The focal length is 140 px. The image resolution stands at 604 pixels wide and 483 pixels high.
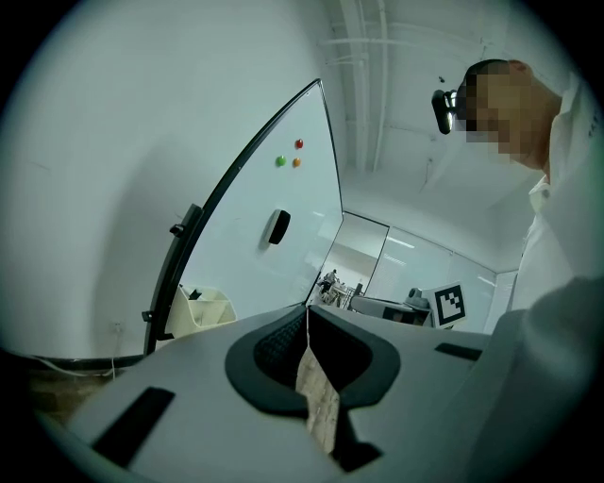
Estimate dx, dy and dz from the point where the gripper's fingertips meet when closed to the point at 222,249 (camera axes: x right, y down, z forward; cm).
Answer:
(-20.2, -3.0, 20.2)

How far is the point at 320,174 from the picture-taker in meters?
0.637

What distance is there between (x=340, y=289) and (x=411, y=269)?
133.9 cm

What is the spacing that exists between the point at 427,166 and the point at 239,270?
3.279m

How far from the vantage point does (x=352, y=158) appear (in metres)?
2.662

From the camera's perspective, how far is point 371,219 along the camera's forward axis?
96.38 inches

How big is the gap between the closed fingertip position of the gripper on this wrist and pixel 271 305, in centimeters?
59.5

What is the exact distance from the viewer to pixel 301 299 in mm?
1138

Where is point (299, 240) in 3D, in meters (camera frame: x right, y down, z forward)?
(-0.019, 0.003, 0.682)

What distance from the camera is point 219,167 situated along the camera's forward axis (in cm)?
68.5

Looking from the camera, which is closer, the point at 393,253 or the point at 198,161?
the point at 198,161

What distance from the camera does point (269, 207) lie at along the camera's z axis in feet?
1.367

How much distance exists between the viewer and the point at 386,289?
6.755 feet

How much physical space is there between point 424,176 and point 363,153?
4.379ft

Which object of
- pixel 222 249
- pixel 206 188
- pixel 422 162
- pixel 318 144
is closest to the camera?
pixel 222 249

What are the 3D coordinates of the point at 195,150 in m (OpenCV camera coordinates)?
(-0.532, -0.441, 0.534)

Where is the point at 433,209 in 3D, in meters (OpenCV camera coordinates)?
(2.509, -0.574, 2.153)

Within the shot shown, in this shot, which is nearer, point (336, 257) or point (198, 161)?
point (198, 161)

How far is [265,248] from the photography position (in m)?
0.464

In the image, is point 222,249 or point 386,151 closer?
point 222,249

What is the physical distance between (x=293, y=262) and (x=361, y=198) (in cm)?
242.4

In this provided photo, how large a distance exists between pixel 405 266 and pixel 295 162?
2488mm

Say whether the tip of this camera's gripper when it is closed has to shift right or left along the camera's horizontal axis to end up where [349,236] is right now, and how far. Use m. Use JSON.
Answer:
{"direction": "right", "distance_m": 0.883}

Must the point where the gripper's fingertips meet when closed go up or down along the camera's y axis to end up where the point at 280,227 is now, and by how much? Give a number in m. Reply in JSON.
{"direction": "up", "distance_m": 0.091}

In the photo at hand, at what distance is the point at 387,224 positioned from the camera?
7.672ft

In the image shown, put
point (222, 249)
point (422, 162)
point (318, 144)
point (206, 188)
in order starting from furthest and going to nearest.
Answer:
point (422, 162) > point (206, 188) > point (318, 144) > point (222, 249)

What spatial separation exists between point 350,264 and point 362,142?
2.264 metres
